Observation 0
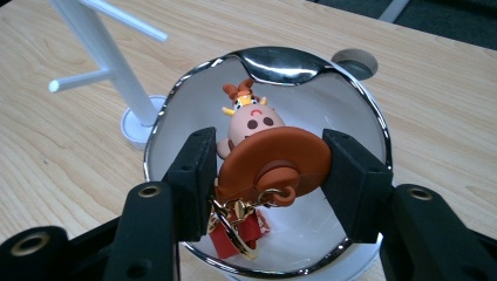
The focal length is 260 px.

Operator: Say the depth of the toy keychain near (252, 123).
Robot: 9.8 cm
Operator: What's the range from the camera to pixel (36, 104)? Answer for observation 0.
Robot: 29.8 cm
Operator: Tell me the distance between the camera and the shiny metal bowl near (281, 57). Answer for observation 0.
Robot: 12.9 cm
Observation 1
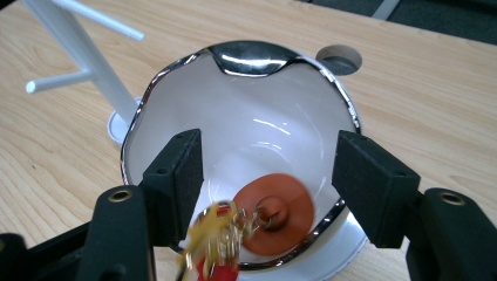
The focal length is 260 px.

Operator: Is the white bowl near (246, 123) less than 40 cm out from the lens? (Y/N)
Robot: Y
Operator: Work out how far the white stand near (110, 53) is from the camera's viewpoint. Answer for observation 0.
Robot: 17.8 cm
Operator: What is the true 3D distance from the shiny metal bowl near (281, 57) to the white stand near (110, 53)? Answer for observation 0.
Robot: 12.6 cm
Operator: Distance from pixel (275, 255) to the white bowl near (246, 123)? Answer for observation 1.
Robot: 10.3 cm
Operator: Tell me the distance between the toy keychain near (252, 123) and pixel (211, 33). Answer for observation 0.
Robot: 27.2 cm
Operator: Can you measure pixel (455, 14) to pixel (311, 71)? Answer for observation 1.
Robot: 157.3 cm
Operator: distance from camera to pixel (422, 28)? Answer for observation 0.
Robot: 120.5 cm
